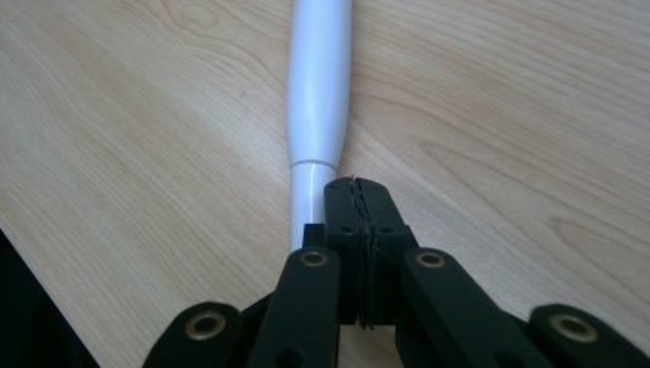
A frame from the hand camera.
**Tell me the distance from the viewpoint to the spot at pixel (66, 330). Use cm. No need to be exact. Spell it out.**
Twelve centimetres.

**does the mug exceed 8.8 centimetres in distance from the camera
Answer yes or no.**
No mug visible.

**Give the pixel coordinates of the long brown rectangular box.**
Not visible.

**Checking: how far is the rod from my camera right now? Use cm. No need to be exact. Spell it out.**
Twelve centimetres.

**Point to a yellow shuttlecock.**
Not in view.

